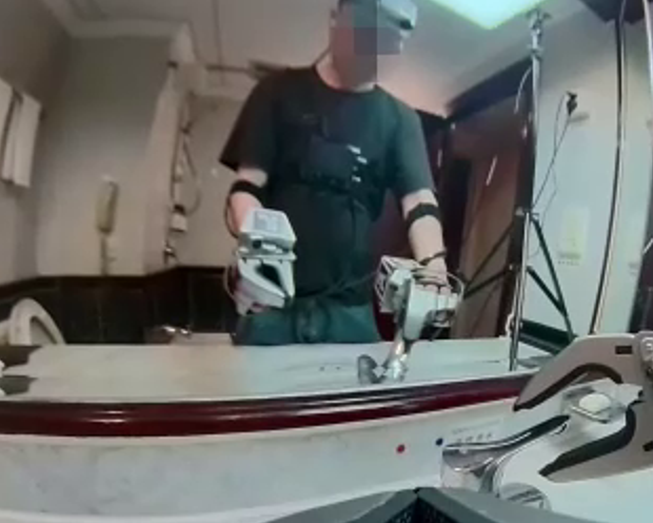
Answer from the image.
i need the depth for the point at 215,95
75.7in

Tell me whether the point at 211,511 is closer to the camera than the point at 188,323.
Yep

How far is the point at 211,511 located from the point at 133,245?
60.4in

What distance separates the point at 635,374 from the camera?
5.6in

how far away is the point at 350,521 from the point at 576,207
43.0in

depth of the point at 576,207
31.9in

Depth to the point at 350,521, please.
2.9in

